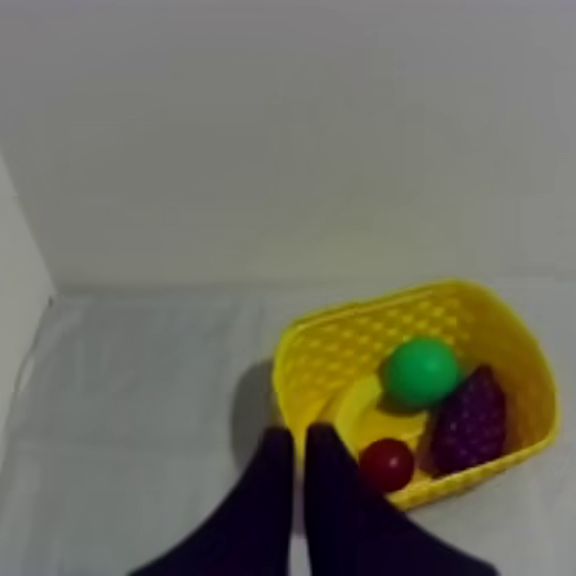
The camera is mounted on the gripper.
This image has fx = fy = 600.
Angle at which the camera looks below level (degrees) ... 48
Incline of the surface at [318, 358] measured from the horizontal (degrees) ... 73
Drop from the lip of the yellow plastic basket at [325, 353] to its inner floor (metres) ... 0.094
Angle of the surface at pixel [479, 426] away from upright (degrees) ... 80
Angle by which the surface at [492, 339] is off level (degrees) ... 83
